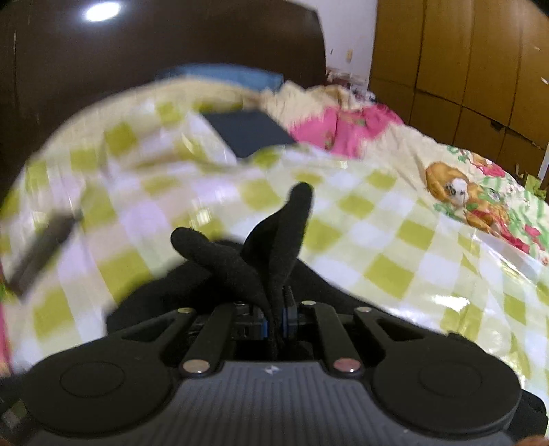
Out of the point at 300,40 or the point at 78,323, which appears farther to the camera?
the point at 300,40

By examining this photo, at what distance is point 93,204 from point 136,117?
0.602ft

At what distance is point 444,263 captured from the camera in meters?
0.286

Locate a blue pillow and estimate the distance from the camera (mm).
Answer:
(220, 73), 576 mm

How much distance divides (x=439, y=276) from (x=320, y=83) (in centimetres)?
120.0

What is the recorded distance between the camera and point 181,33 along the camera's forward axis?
1.916ft

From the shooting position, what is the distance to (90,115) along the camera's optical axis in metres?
0.399

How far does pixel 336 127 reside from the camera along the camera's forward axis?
0.705 meters

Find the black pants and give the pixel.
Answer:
(270, 247)

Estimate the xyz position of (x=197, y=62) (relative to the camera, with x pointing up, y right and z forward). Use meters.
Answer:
(0.533, -0.233, 0.664)

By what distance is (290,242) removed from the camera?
0.119 m

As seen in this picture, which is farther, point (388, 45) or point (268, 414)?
point (388, 45)

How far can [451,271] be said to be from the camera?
273 mm

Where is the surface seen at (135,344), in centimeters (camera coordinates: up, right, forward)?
(-3.2, -3.8, 5.9)

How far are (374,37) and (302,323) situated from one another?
238.8cm

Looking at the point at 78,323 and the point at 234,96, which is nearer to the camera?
the point at 78,323

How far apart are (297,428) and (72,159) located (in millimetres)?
536

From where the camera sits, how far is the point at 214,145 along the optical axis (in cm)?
46.0

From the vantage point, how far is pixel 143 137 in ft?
1.319
